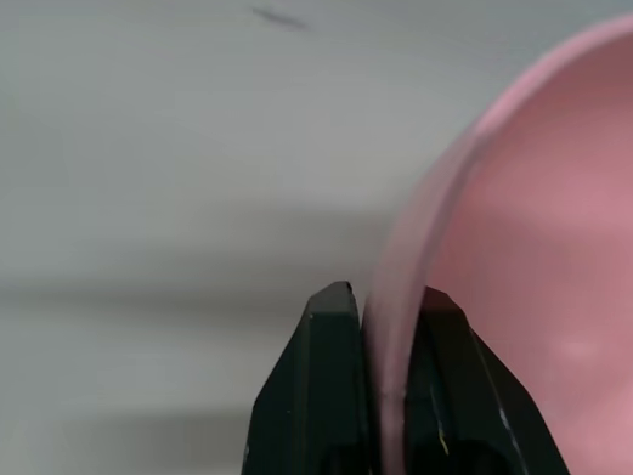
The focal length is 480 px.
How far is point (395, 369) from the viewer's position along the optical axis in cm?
6.5

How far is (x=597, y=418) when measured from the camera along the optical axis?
0.13 m

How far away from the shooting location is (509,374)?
0.07 m

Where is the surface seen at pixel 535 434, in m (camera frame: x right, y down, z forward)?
(0.028, 0.025, 0.060)

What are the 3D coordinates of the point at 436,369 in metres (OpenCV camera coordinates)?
(0.017, 0.019, 0.066)

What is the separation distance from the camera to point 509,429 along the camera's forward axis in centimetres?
6.0

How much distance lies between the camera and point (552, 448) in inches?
2.35

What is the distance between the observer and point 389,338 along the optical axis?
6.6cm

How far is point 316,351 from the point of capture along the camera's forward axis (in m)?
0.07

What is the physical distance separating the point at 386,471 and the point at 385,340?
0.056ft

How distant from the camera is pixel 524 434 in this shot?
2.35 inches

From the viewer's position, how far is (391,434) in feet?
0.21

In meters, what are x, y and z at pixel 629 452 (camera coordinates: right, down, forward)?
(0.090, 0.062, 0.133)

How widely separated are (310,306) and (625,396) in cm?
11.4
